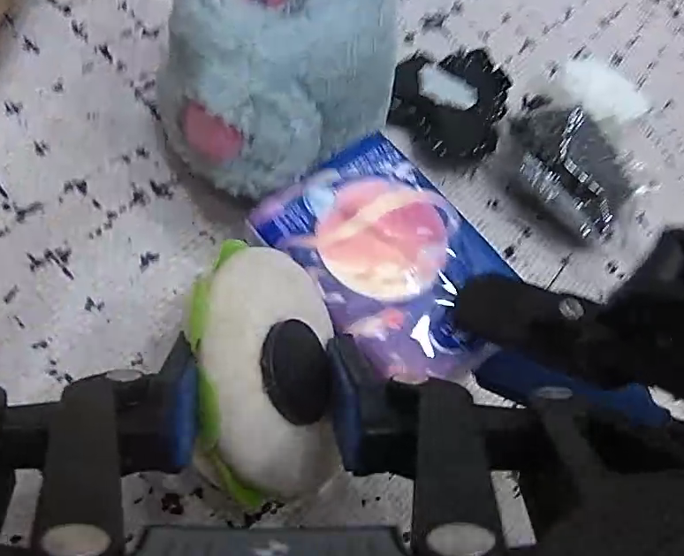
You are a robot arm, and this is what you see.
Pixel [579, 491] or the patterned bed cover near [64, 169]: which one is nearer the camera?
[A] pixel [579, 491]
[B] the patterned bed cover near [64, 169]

[A] pixel [579, 491]

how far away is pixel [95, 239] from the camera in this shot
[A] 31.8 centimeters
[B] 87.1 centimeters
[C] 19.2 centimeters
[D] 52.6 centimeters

[C] 19.2 centimeters

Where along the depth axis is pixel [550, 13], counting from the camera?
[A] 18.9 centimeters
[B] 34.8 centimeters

[B] 34.8 centimeters

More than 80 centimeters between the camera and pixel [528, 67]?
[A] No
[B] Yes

[A] No

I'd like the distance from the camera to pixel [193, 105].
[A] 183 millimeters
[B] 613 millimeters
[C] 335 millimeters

[A] 183 millimeters

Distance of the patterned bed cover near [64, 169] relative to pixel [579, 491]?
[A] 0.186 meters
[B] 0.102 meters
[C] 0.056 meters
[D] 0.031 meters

[A] 0.186 meters

